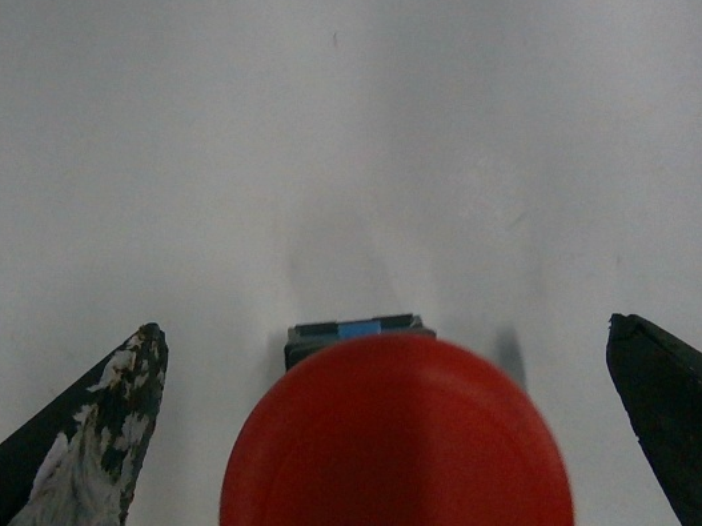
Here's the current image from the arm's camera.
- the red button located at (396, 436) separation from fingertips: 3.2 cm.
